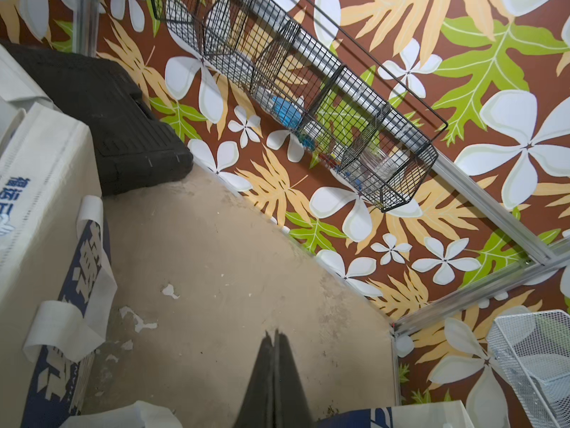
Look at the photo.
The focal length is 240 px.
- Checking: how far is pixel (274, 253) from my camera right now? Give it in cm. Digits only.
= 63.9
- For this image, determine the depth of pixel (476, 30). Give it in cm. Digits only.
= 42.7
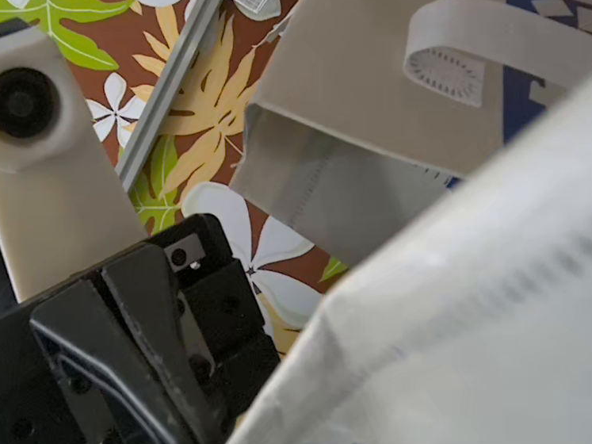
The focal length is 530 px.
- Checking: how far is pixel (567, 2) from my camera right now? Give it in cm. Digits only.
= 22.5
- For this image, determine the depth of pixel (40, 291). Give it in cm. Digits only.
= 16.5
